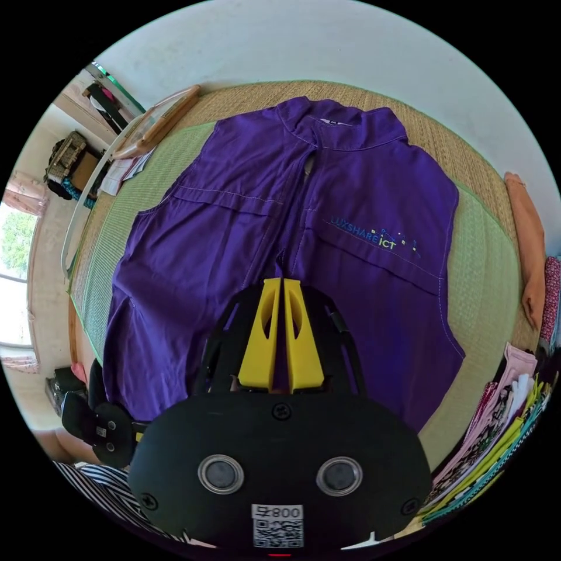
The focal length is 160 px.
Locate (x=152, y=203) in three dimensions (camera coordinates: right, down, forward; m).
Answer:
(-0.300, -0.186, 0.278)

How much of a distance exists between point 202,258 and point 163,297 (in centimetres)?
9.8

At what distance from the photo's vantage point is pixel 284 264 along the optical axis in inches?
7.87

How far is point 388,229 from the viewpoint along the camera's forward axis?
184mm

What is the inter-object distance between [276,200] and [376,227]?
0.461 feet

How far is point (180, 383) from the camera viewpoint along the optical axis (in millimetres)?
212

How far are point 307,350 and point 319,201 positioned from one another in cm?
19.7

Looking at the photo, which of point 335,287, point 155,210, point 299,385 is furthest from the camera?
point 155,210

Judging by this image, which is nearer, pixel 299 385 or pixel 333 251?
pixel 299 385

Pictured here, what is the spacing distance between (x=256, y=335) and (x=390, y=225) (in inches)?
8.60

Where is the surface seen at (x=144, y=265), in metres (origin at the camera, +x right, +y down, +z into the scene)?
(-0.261, -0.036, 0.242)

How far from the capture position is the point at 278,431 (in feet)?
0.13

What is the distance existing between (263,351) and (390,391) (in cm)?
20.9

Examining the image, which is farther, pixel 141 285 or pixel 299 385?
pixel 141 285

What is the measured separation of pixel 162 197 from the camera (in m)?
0.25

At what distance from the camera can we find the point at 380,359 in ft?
0.56

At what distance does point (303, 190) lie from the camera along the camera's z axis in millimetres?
206

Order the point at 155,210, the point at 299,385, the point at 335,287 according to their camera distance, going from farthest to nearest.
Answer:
the point at 155,210 > the point at 335,287 > the point at 299,385

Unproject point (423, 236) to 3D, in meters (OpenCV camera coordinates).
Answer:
(0.198, -0.067, 0.172)

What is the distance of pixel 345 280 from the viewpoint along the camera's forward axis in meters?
0.19

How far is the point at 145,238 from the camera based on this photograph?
247 mm

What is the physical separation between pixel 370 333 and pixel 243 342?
16.7 centimetres

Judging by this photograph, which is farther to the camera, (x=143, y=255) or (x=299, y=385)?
(x=143, y=255)
